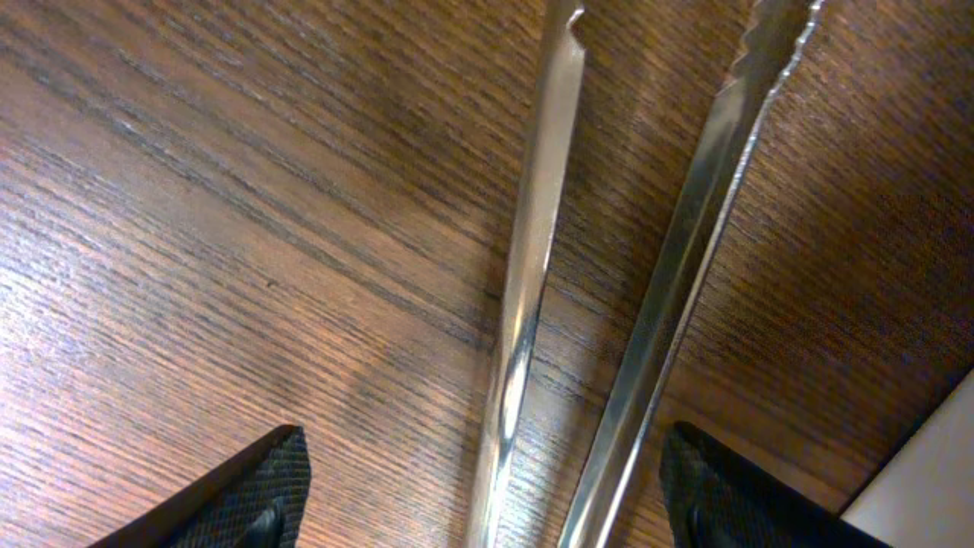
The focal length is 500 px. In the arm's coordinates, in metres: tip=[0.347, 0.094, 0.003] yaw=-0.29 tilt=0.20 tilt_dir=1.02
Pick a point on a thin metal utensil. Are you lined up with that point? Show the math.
Thin metal utensil: at (563, 54)
Spot straight below the gripper: (481, 412)
Offset right in the image ≈ 0.015 m
Offset up in the image ≈ 0.072 m
Image right, in the arm's axes = (cos(yaw), sin(yaw)) = (cos(-0.29), sin(-0.29)) = (0.958, -0.286)
Image up, in the arm's axes = (-sin(yaw), cos(yaw)) = (0.286, 0.958)
Move = offset right * image right + offset up * image up = 0.015 * (0.958, -0.286) + 0.072 * (0.286, 0.958) = (0.035, 0.065) m
Goal = tip + move = (0.347, 0.094) + (0.035, 0.065) = (0.382, 0.159) m
Distance to move = sqrt(0.035^2 + 0.065^2) = 0.074 m
Lined up (within 0.02 m)? 0.074 >= 0.02, so no
